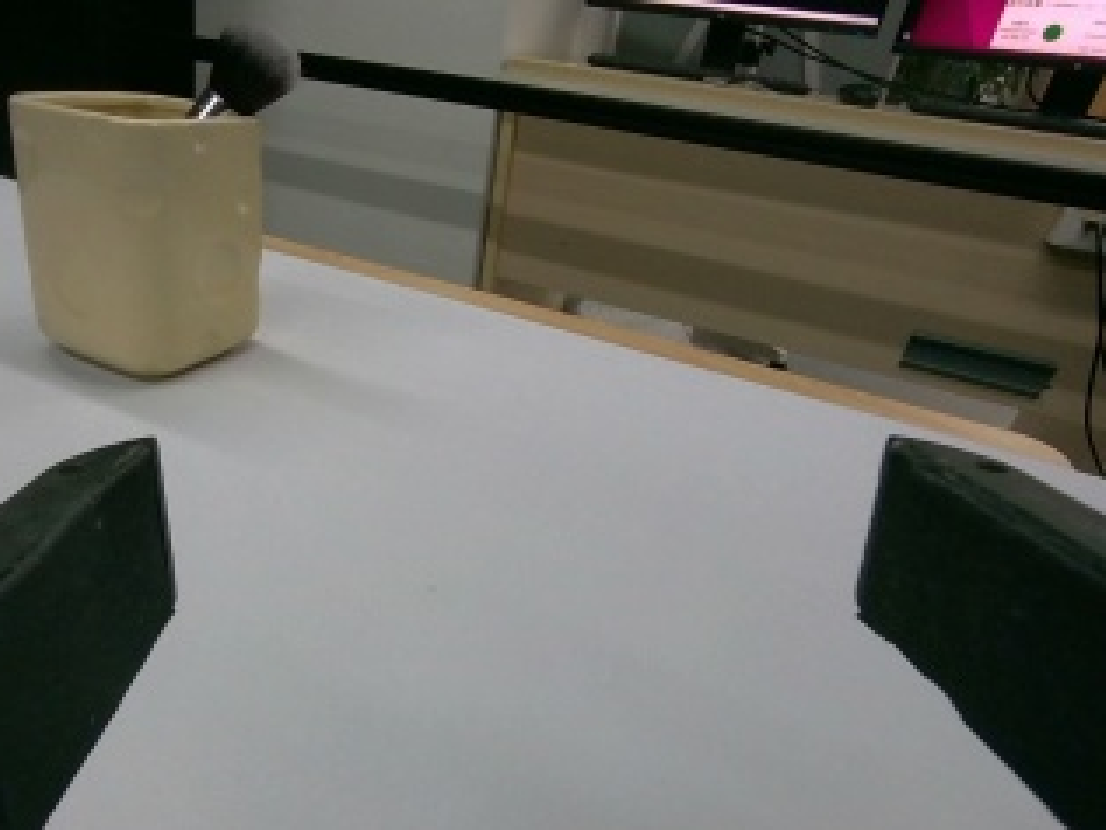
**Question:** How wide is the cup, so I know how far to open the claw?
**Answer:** The cup is roughly 9.7 centimetres across.

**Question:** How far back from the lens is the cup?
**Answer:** The z-distance from the camera to the cup is 30.1 centimetres.

